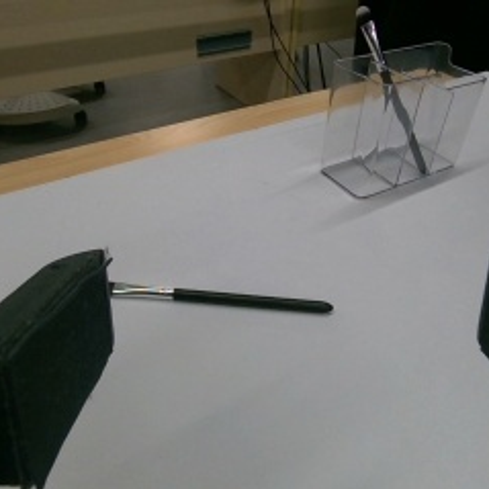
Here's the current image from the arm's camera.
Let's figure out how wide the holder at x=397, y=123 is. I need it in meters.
0.131 m

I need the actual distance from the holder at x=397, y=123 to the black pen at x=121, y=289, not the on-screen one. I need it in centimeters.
24.3 cm

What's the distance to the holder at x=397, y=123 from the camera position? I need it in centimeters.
34.9 cm

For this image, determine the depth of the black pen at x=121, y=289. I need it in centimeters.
29.6 cm

